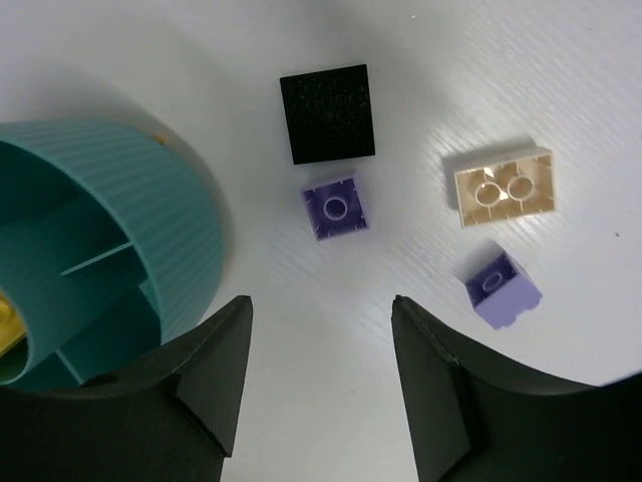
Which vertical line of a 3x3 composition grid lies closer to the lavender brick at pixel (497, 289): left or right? right
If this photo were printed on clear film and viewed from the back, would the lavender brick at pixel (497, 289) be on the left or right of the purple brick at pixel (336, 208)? left
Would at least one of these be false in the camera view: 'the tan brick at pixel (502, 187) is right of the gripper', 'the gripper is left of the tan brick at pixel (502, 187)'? no
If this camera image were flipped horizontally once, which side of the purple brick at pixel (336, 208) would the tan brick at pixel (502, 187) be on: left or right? left
